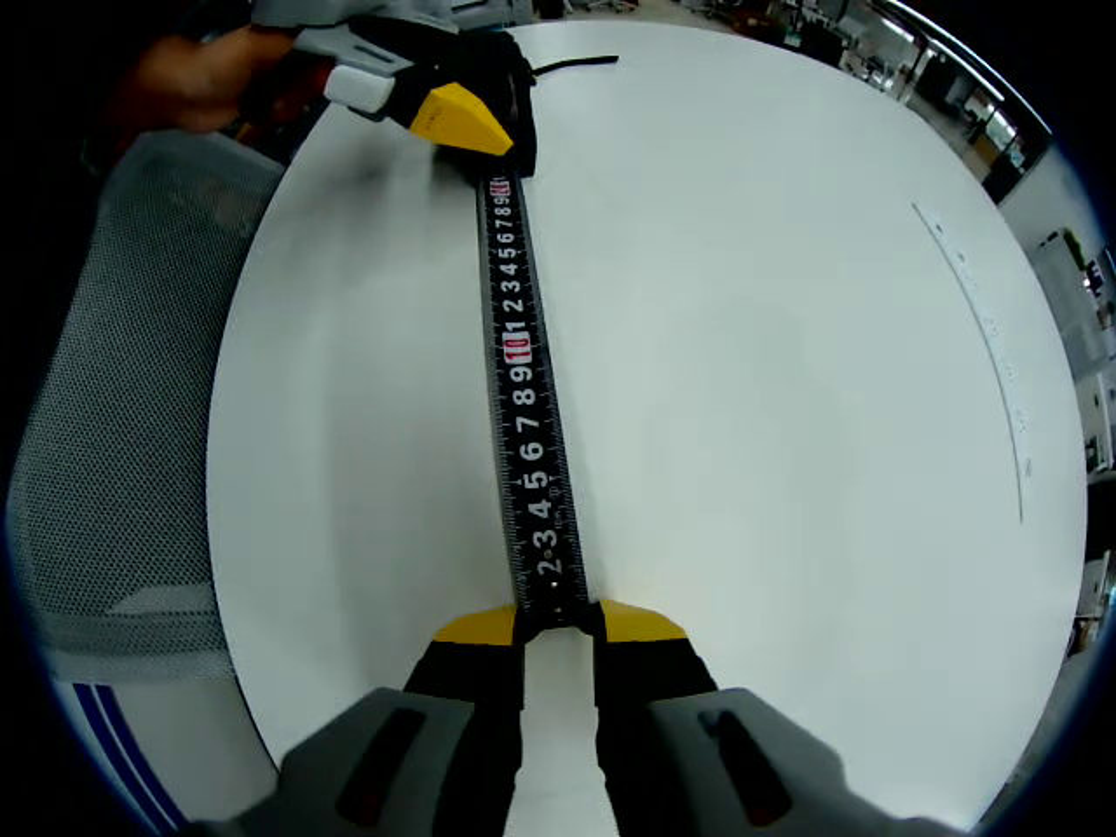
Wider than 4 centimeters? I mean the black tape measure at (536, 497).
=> No
